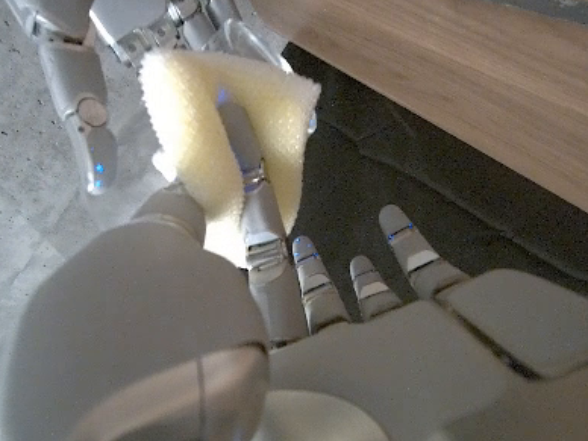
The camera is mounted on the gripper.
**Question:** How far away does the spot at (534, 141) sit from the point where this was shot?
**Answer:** 38.6cm

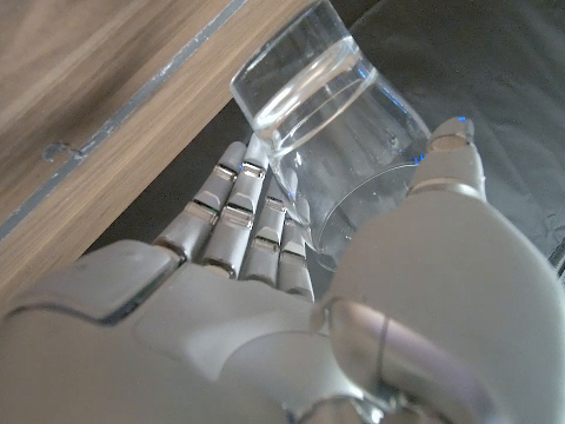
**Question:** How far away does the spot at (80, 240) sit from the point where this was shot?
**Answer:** 34.5cm

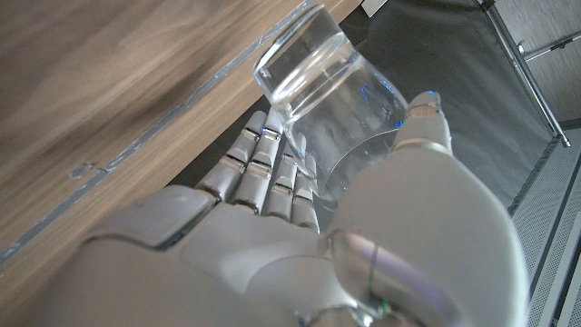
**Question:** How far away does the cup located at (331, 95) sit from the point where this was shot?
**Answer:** 11.6cm

